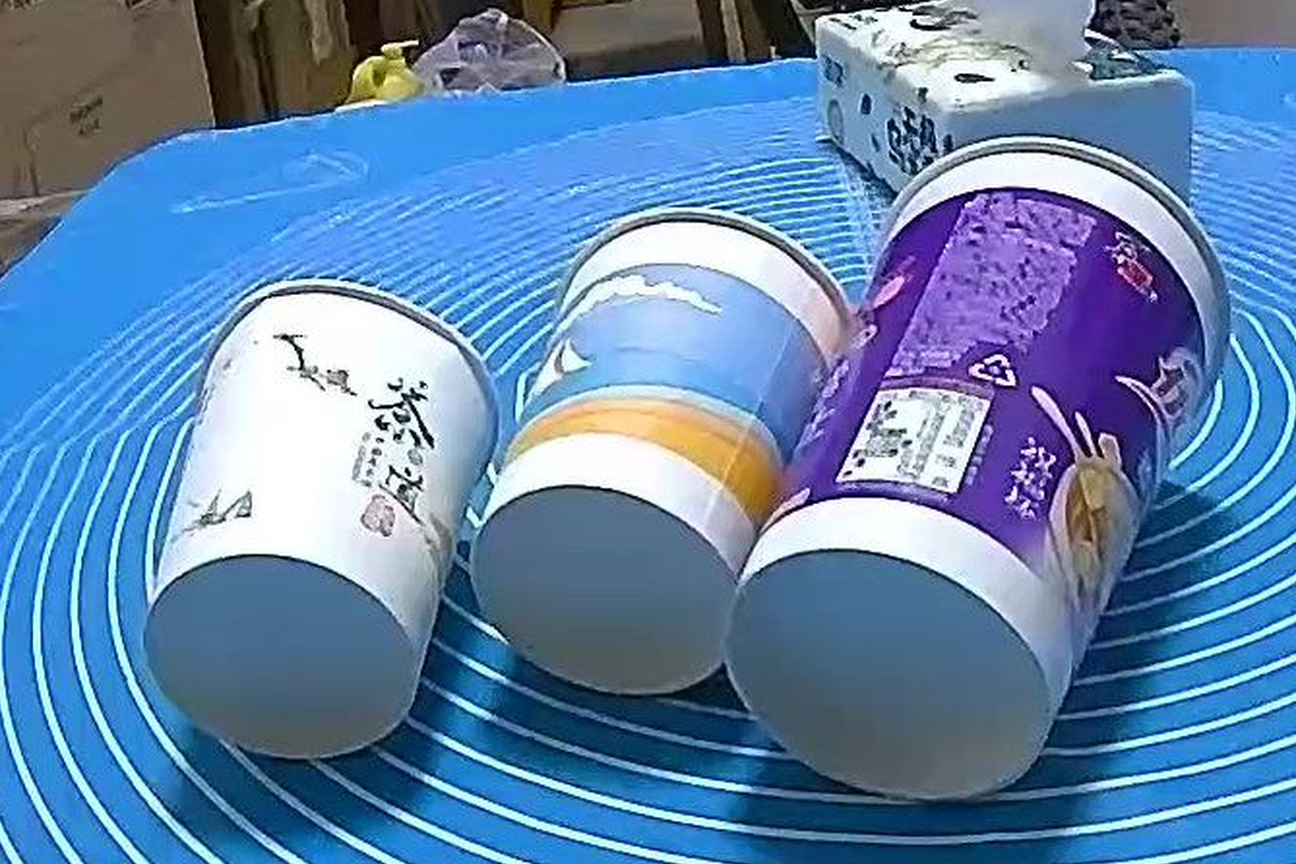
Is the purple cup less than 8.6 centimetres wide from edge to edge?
yes
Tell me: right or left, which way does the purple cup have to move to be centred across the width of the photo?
left
